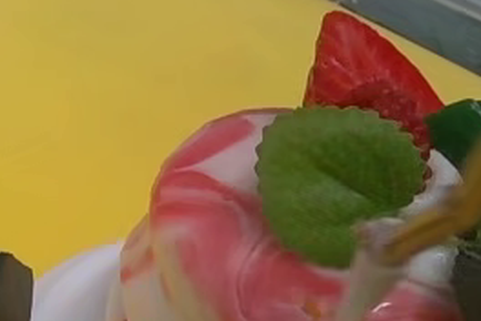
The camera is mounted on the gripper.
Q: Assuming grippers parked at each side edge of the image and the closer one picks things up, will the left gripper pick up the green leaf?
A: no
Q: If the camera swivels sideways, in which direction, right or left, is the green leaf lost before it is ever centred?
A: left
